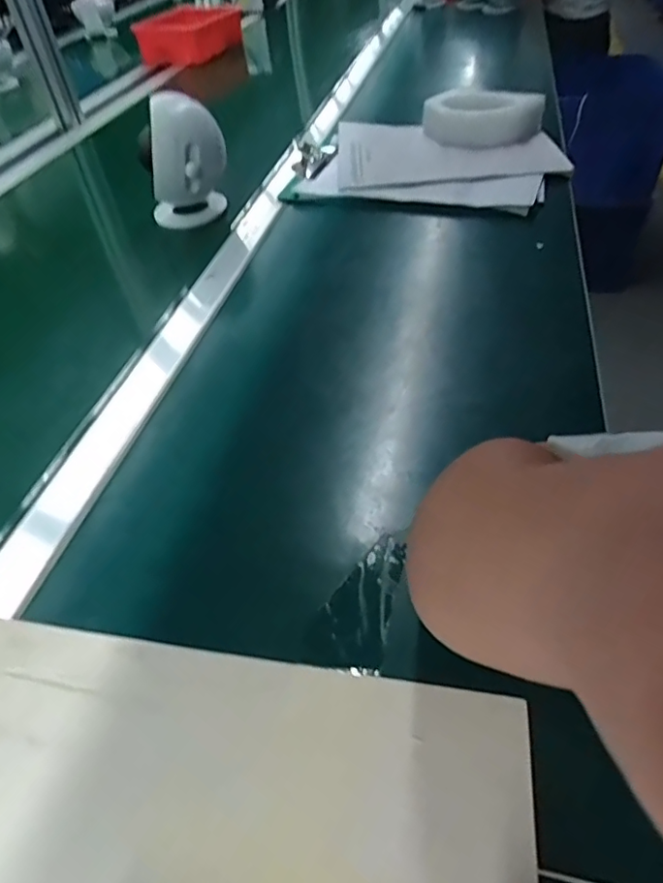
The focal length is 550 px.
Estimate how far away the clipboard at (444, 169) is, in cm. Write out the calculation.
Edge pixels: (281, 199), (572, 167)
Actual size: about 39.2 cm
Size in the image = sqrt((572 - 281)^2 + (199 - 167)^2) = 293 px
Depth = focal length * actual size / size in the image = 550 * 39.2 / 293 = 73.6 cm
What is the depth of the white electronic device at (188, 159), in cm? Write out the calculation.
Edge pixels: (182, 92), (188, 230)
Actual size: about 16.5 cm
Size in the image = sqrt((188 - 182)^2 + (230 - 92)^2) = 138 px
Depth = focal length * actual size / size in the image = 550 * 16.5 / 138 = 65.8 cm
